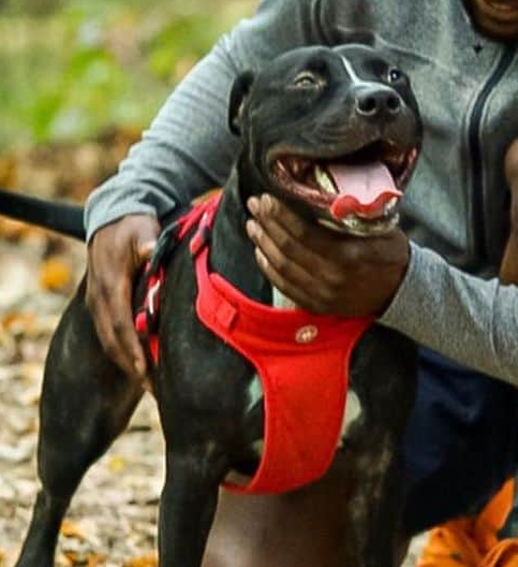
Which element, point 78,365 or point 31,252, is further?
point 31,252

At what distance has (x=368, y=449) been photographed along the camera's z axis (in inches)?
134

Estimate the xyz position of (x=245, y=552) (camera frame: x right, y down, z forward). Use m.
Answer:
(-0.03, 0.52, 3.64)

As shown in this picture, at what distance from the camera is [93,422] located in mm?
3750

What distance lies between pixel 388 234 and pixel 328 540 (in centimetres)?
88

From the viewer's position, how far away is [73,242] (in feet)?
21.6

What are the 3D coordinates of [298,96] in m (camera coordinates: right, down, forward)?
(0.06, -0.31, 3.06)

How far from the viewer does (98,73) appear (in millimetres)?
9039

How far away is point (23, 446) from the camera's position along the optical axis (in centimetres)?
489

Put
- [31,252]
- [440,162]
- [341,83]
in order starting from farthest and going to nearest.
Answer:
[31,252]
[440,162]
[341,83]

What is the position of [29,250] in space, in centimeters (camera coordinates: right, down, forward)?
(-79, -11, 649)

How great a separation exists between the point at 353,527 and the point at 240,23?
1.09m

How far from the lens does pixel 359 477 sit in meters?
3.44

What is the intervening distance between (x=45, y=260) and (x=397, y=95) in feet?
11.8

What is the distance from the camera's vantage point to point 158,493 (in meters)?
4.69

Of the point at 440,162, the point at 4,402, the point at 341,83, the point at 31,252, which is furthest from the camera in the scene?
the point at 31,252

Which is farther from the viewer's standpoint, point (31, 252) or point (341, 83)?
point (31, 252)

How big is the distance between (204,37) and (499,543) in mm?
6018

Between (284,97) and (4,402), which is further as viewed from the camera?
(4,402)

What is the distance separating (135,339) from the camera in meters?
3.47

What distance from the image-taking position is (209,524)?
3389 mm

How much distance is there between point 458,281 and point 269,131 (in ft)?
1.32

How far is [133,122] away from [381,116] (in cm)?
539
